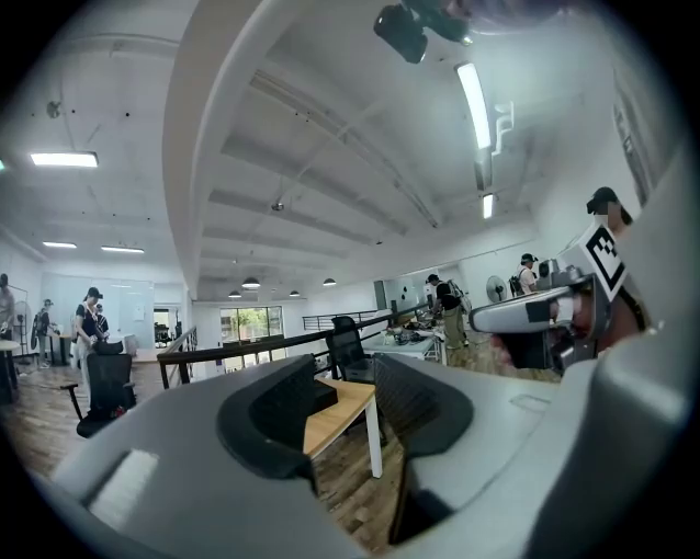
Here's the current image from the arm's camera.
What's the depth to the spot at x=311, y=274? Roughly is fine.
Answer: 336 inches
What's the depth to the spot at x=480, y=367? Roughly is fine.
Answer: 85 inches
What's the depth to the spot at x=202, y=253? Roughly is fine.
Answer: 180 inches
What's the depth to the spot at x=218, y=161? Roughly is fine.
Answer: 77 inches
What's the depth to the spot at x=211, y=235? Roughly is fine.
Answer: 147 inches
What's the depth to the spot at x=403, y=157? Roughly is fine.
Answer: 97 inches
